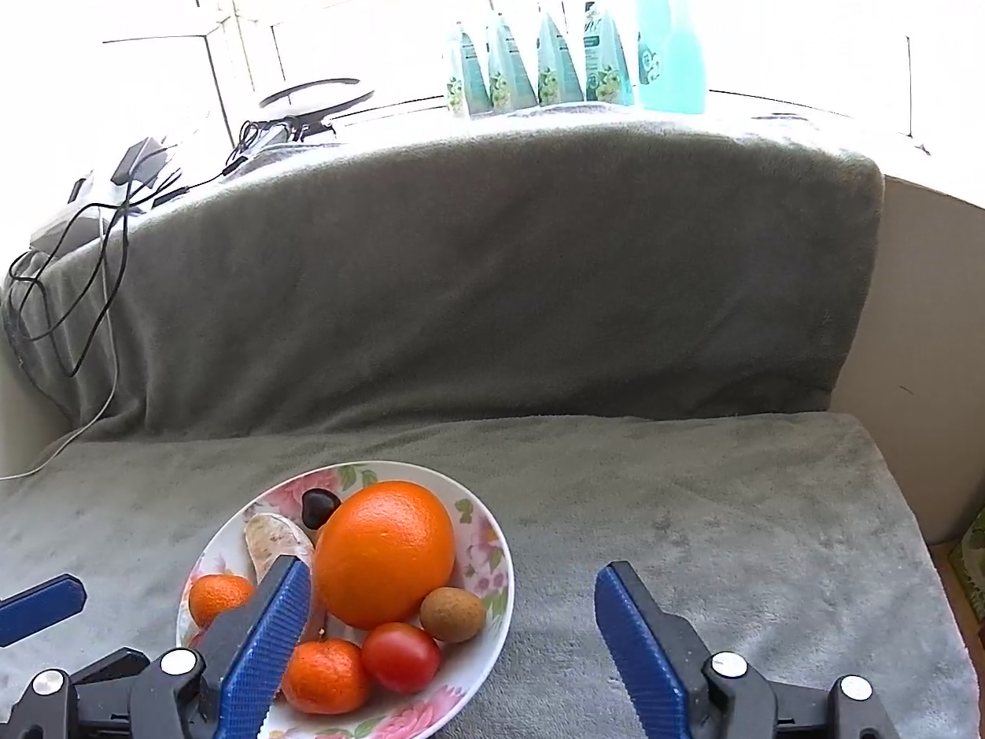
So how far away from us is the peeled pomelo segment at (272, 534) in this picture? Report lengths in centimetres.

25.7 cm.

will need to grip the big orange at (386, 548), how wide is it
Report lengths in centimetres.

The big orange at (386, 548): about 7.3 cm.

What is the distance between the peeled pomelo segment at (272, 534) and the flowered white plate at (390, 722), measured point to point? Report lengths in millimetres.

roughly 127 mm

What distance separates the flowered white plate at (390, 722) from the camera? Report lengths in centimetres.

17.8 cm, roughly.

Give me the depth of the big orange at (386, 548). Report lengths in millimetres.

201 mm or so.

